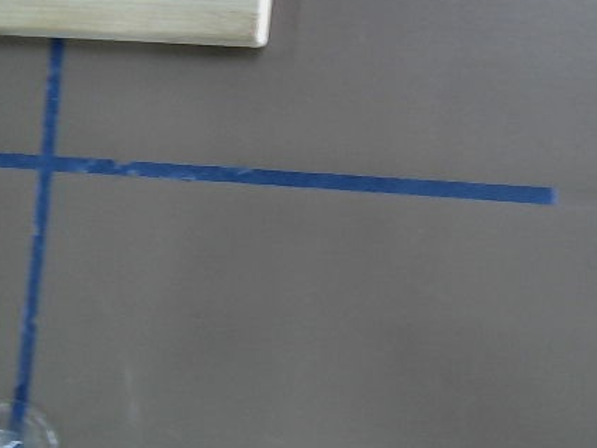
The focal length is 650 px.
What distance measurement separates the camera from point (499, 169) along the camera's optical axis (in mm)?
383

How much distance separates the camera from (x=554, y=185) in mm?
377

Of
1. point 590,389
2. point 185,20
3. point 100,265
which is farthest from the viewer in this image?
point 100,265

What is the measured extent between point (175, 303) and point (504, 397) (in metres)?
0.210

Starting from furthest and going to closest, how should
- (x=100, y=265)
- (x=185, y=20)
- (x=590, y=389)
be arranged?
(x=100, y=265)
(x=185, y=20)
(x=590, y=389)

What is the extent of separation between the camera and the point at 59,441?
0.439 meters

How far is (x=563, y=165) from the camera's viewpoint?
37.5cm

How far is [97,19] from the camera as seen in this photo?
1.366ft

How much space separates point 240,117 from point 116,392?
0.632ft

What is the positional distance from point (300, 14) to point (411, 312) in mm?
198

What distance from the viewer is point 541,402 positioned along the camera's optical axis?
37.9 cm

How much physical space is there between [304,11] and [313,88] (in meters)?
0.049

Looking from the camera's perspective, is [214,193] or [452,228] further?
[214,193]

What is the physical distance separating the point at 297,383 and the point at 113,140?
0.196 metres

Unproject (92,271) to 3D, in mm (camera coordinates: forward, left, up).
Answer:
(435, 133, -30)

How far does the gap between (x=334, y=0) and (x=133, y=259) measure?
0.209m

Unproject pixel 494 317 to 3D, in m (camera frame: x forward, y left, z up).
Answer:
(0.384, -0.117, -0.056)

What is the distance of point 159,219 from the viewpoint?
1.395ft

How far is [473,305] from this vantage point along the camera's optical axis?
386mm

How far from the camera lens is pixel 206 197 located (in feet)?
1.374

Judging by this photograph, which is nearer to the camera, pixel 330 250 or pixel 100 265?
pixel 330 250

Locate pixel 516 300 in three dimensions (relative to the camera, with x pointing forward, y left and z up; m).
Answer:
(0.382, -0.129, -0.046)

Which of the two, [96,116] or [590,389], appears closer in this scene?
[590,389]
